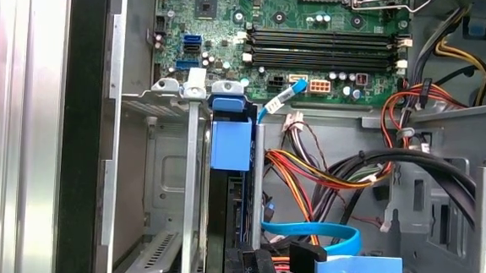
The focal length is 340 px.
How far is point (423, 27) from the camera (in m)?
0.327
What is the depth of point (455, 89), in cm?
32.6
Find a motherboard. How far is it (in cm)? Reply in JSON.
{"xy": [254, 8], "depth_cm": 32.4}
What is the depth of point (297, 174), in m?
0.317
